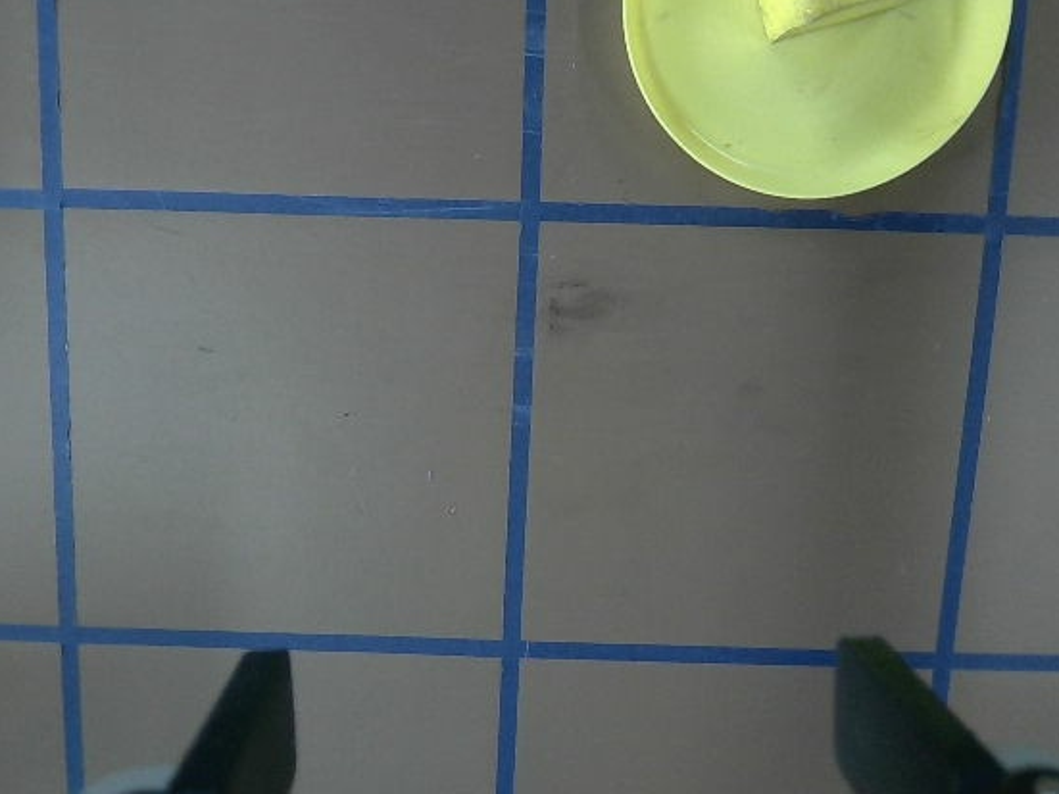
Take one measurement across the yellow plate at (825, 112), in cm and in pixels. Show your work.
Physical span ≈ 18.1 cm
Opposite edges: (625, 34), (1006, 34)
Span in pixels = 1006 − 625 = 381 px
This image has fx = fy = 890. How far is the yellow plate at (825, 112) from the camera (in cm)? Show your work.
Distance = focal length × physical span / span in pixels = 890 × 18.1 / 381 = 42.3 cm
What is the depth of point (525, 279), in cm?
45.7
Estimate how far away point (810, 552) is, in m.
0.480
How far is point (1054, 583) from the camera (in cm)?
48.2
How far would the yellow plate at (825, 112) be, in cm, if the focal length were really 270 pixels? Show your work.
Distance = focal length × physical span / span in pixels = 270 × 18.1 / 381 = 12.8 cm
